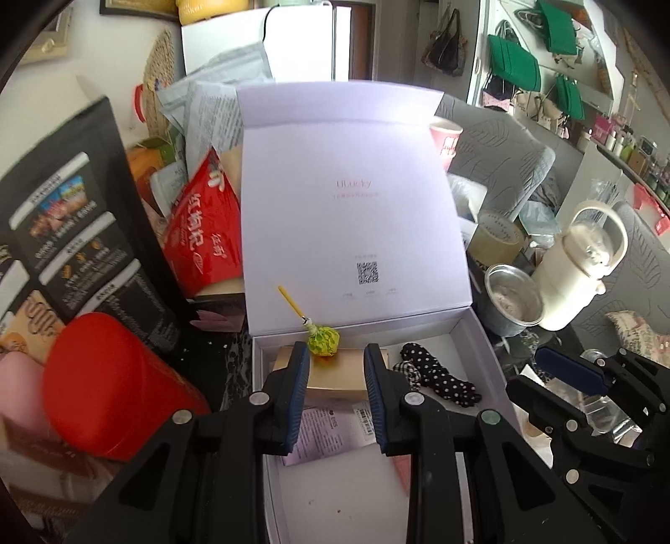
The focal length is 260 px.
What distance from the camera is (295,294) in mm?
222

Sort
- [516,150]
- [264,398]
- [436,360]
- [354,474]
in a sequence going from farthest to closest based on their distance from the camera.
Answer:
1. [516,150]
2. [436,360]
3. [354,474]
4. [264,398]

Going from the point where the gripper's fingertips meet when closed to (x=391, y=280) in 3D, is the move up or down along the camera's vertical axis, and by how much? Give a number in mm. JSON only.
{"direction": "up", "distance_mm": 37}

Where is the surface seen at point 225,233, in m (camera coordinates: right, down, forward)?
(-0.103, -0.047, 0.227)

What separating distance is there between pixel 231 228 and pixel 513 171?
0.549 m

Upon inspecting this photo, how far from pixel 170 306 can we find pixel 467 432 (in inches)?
10.25

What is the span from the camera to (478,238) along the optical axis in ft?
1.155

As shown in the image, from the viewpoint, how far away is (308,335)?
22.5 centimetres

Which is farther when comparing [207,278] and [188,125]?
[188,125]

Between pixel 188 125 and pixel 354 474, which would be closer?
pixel 354 474

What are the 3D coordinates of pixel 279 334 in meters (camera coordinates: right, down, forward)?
(-0.047, 0.045, 0.220)

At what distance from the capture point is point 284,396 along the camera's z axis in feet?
0.264

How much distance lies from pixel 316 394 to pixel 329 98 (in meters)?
0.287

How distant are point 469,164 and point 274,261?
58.4 centimetres

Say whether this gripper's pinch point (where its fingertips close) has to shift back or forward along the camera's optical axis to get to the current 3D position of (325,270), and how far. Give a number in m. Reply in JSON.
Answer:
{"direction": "forward", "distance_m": 0.096}

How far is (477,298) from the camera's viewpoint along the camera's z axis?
315mm

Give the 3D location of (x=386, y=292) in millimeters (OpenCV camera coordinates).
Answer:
(48, 8, 231)

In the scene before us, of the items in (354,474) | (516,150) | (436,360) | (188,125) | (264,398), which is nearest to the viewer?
(264,398)

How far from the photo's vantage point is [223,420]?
0.225ft

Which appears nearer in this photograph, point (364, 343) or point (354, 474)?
point (354, 474)

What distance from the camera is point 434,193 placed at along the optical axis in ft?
0.814

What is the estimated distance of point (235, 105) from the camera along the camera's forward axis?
256 millimetres

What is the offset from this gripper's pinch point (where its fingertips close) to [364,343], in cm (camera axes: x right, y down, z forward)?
(3.1, 2.6, 12.3)

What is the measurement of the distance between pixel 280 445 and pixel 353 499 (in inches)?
7.15

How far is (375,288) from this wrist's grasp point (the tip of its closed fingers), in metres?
0.111

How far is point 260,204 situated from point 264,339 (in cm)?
12.5

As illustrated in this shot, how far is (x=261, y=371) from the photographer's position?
0.209m
